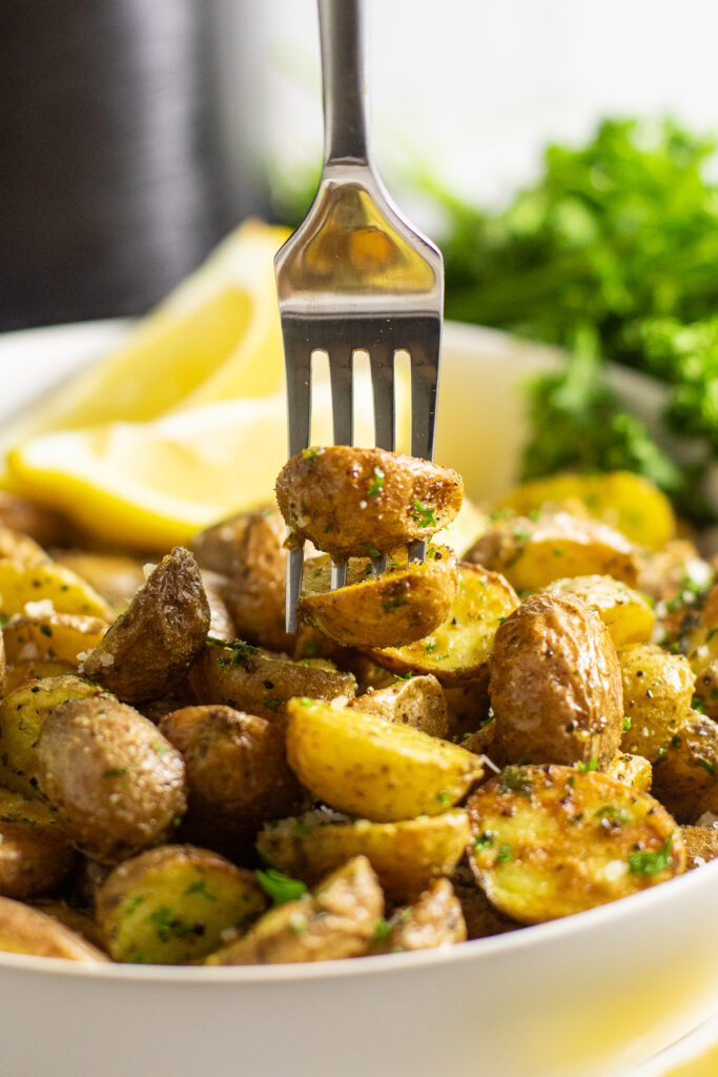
The camera sees the golden brown potato at (567,841) at a depth of 9.7 inches.
By my estimate, the fork tine at (424,390) is 11.0 inches from the camera.
The golden brown potato at (567,841) and the fork tine at (424,390) sit about 3.0 inches from each other.
Along the camera's viewing axis, the point at (341,845) is 9.3 inches out.
The camera sees the point at (475,596) at a depth of 11.0 inches.
From the lens, the point at (25,797) is about 10.3 inches away.
